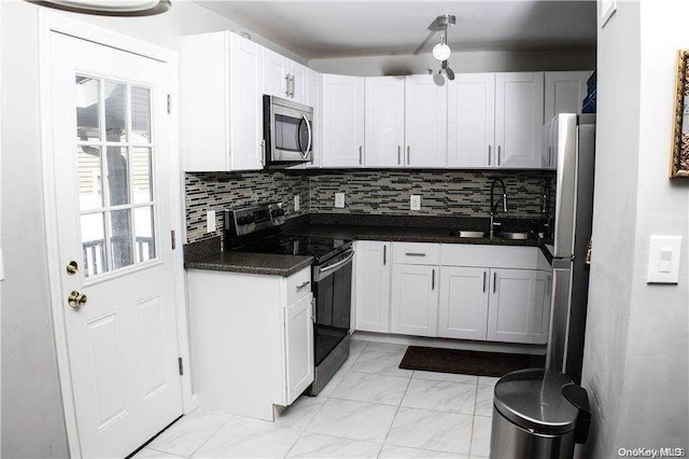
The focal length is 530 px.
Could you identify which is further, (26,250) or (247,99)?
(247,99)

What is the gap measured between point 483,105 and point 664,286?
2.79 metres

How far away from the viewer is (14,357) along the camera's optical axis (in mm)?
1970

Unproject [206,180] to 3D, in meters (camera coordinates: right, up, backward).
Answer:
(-0.82, 0.29, -3.14)

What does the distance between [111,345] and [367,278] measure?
208cm

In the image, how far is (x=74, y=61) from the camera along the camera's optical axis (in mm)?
2197

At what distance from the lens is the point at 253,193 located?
3.76m

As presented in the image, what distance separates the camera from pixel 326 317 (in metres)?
3.37

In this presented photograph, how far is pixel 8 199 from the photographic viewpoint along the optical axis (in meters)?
1.93

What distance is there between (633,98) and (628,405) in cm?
88

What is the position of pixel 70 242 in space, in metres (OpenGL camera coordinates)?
(-1.15, -0.06, -2.21)

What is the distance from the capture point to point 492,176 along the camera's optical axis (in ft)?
14.3

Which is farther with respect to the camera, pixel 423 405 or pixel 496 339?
pixel 496 339

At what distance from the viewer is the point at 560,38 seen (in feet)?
12.3

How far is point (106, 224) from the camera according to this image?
242 cm

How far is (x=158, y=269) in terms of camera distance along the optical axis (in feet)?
9.04

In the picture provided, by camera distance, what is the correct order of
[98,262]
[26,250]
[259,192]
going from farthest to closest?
[259,192] > [98,262] > [26,250]

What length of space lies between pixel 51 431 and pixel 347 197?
3.05m

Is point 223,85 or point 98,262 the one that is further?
point 223,85

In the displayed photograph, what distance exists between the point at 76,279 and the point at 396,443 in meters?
1.73

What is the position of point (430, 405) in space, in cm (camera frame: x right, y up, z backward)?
(51, -105, -314)

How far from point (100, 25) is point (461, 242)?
8.77ft

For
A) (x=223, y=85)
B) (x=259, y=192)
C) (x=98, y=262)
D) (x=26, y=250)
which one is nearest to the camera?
(x=26, y=250)
